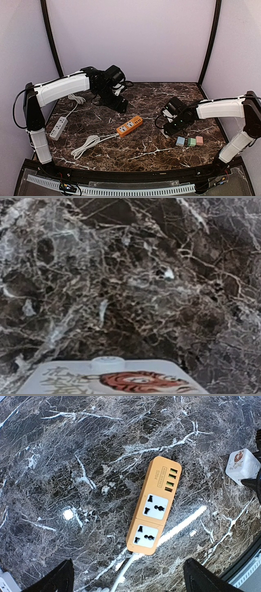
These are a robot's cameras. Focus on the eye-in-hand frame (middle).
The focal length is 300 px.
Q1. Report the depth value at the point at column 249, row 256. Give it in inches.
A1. Estimated at 5.0 in.

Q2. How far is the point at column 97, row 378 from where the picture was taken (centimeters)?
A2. The camera is 8.6 cm from the point at column 97, row 378.

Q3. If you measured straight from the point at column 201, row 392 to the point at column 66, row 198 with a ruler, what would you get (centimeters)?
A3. The distance is about 9.3 cm.

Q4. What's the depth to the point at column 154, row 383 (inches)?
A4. About 3.2 in from the camera.

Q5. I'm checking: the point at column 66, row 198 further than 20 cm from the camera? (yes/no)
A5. no

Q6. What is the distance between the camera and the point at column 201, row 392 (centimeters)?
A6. Maybe 7.3 cm.

